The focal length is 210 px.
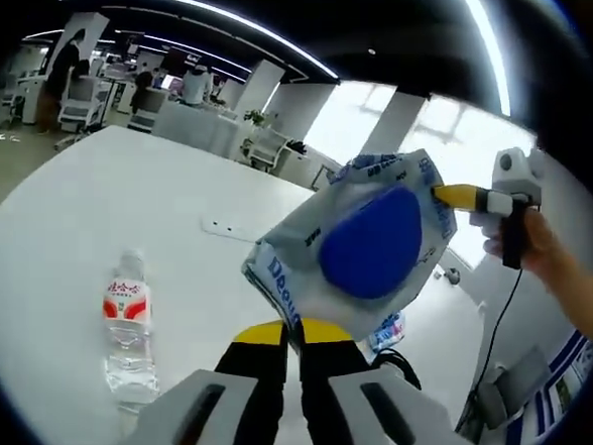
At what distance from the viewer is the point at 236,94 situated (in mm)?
5109

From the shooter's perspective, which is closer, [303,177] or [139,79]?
[139,79]

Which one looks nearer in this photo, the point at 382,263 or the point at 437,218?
the point at 382,263

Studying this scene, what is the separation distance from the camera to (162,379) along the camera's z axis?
13.0cm

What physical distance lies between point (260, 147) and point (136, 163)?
2901mm

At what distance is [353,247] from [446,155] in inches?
110.38

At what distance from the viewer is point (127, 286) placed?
0.145m

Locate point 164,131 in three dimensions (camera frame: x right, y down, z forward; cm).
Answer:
(-61.5, -43.1, 79.1)

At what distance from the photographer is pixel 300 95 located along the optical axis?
5.129 m

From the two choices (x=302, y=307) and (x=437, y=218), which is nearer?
(x=302, y=307)

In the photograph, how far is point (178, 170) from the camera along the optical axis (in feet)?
1.794

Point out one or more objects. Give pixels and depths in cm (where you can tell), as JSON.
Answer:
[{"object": "flat white strip", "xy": [229, 229], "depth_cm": 43.0}, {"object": "soft pack", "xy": [353, 245], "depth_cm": 13.9}, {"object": "clear plastic water bottle", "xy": [128, 325]}, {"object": "white table", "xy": [86, 219]}]

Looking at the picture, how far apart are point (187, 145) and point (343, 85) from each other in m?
4.405

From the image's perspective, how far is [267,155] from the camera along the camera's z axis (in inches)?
128.23

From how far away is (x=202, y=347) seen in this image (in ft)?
0.623

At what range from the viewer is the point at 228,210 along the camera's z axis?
499 mm

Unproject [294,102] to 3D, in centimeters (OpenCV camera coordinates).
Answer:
(-3.2, -334.7, 525.0)

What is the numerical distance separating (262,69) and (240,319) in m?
6.241
